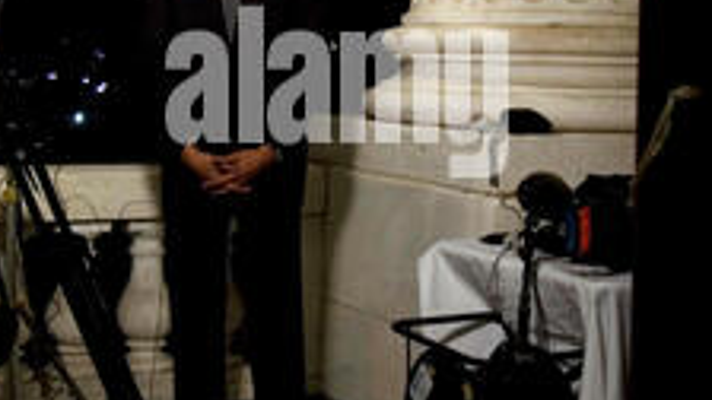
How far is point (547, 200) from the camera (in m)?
2.791
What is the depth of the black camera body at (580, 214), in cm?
274.6
